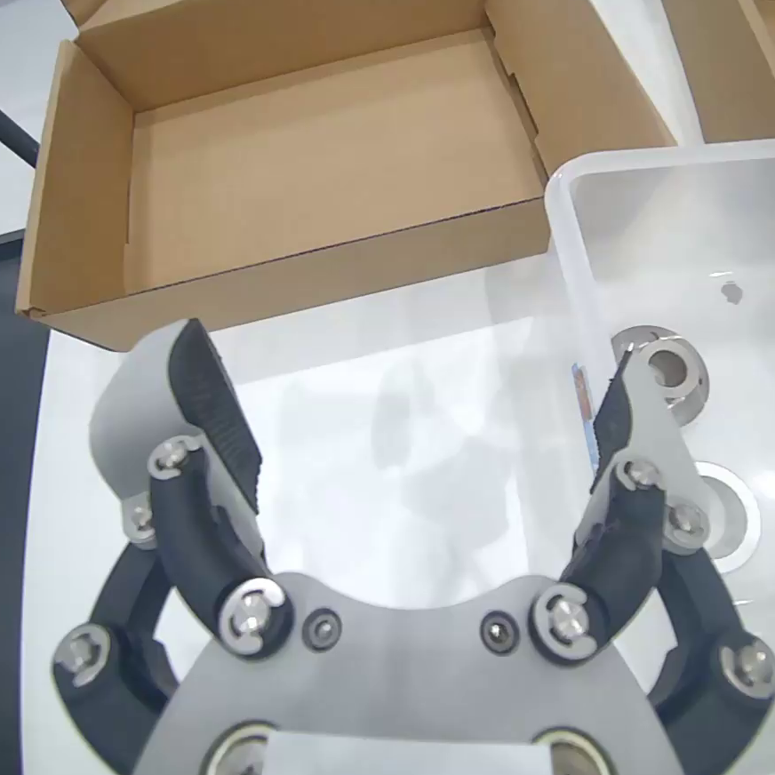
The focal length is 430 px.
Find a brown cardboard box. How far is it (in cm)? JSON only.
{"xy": [320, 83], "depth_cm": 31.5}
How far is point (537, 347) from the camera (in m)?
0.236
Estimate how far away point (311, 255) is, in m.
0.201
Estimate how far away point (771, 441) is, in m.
0.213
